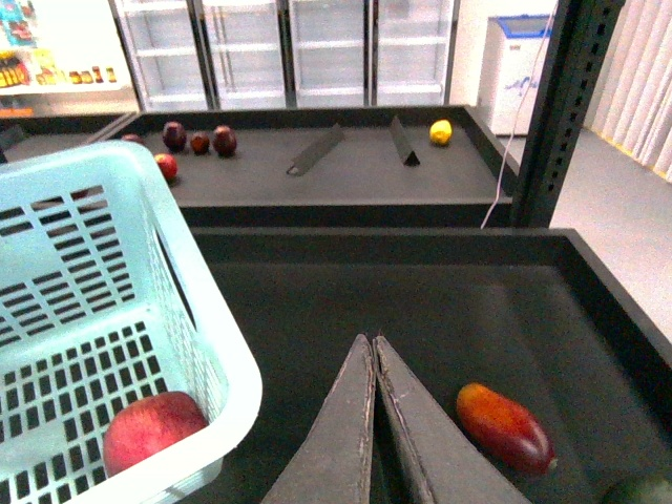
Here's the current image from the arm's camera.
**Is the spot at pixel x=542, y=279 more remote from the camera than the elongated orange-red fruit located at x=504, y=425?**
Yes

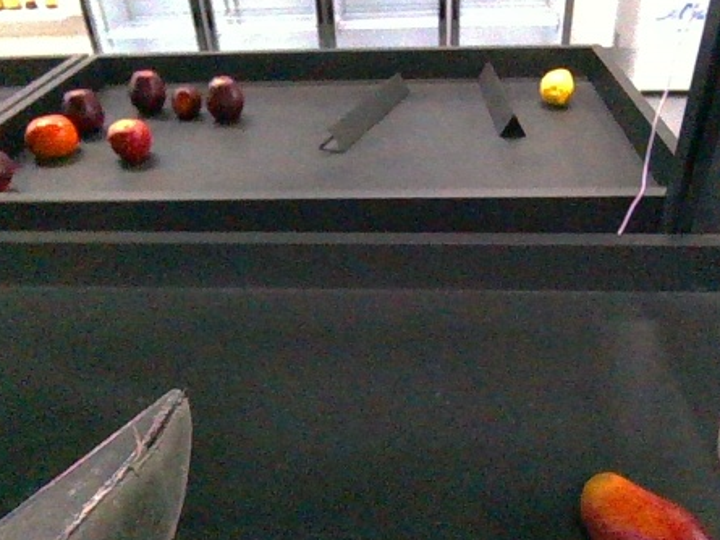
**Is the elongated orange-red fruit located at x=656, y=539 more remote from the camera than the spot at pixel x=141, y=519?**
Yes

